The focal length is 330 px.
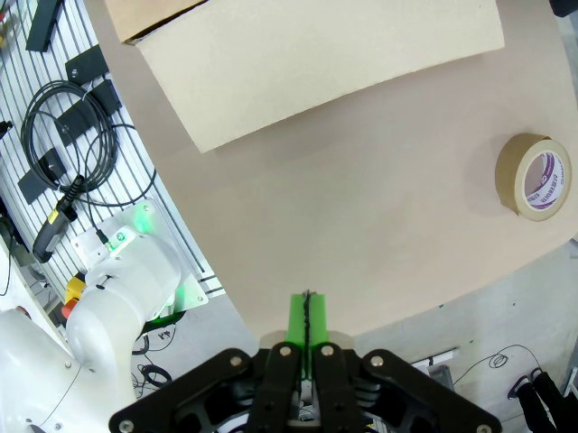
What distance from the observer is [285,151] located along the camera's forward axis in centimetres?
36.9

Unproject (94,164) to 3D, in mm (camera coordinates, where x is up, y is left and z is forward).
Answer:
(113, 369, 526)

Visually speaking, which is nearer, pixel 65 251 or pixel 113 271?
pixel 113 271

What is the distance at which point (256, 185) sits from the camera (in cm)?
38.6

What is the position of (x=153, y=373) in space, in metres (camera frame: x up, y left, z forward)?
(-0.920, 0.837, 1.713)

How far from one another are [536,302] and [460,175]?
1814 millimetres

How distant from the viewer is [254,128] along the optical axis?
0.258m

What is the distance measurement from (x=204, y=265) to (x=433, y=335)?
148.5cm

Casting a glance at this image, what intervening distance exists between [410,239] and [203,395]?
374 millimetres

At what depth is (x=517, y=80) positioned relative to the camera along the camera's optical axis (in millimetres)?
315

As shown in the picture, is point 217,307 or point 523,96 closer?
point 523,96

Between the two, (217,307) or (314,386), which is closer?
(314,386)

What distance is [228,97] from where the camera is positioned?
24.9cm

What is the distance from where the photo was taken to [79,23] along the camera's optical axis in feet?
1.390

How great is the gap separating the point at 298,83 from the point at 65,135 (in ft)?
1.647

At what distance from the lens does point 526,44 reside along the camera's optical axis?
293mm

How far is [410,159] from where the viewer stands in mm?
366

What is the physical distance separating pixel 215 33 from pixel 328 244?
282 mm

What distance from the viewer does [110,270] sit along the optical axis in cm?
46.7

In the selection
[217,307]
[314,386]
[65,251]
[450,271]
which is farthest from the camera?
[217,307]

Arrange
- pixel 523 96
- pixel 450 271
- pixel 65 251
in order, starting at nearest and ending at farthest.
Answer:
pixel 523 96 < pixel 450 271 < pixel 65 251

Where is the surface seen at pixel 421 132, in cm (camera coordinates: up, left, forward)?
(11.0, -15.7, 35.3)

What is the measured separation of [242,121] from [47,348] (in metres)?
0.338
